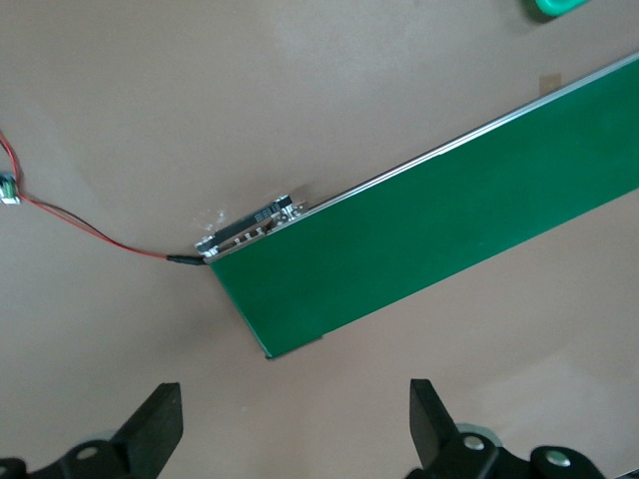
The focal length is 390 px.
Q: How far off is the surface at (71, 299) from the surface at (285, 82)?
Options: 40.9cm | 84.8cm | 19.7cm | 9.5cm
A: 40.9cm
Q: How much distance separates the camera from the surface at (485, 395)?
Options: 45.0cm | 63.5cm | 89.5cm | 126.3cm
A: 63.5cm
Q: What's the depth of the surface at (481, 356) in this frame?
Options: 61.0cm | 219.9cm | 115.8cm | 32.1cm
A: 61.0cm
Q: How far does the camera sit from the surface at (440, 120)?
Options: 88.0cm | 49.2cm
A: 49.2cm
Q: How far from the camera would you say the surface at (71, 299) is?
Options: 13.0cm | 26.1cm | 6.4cm | 52.6cm
A: 52.6cm
Q: what depth is the surface at (306, 265) at
Options: 74.6cm | 46.6cm
A: 46.6cm
Q: For the log: distance between the surface at (440, 120) and the surface at (481, 356)?
Options: 37.1cm | 84.5cm | 56.0cm
A: 37.1cm
